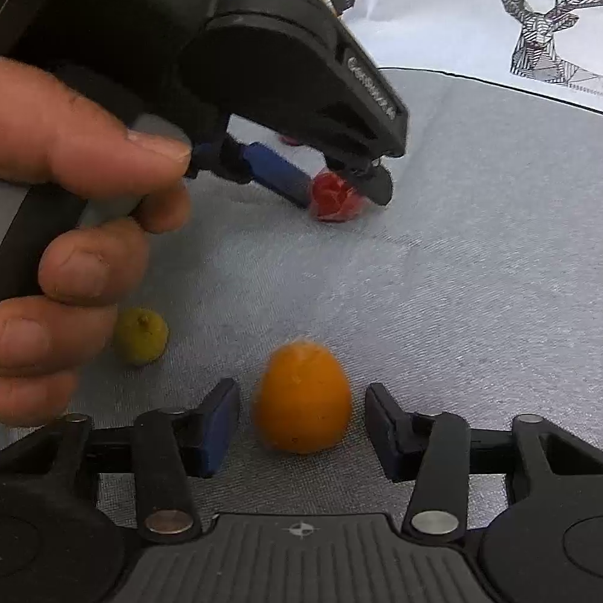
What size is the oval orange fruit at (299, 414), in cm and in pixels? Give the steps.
Physical size: about 3.6 cm
Opposite edges: (286, 452), (324, 347)
Size in the image = sqrt((324 - 286)^2 + (452 - 347)^2) = 112 px
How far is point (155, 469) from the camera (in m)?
0.07
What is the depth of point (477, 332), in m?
0.19
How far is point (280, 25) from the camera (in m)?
0.10
